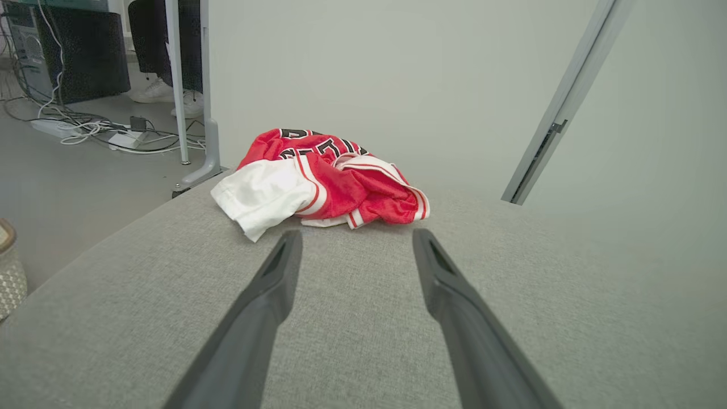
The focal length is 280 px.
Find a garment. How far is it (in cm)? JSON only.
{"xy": [347, 195], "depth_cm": 29.1}
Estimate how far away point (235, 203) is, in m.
0.291
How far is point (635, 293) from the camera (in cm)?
30.6
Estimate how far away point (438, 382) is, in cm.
18.7
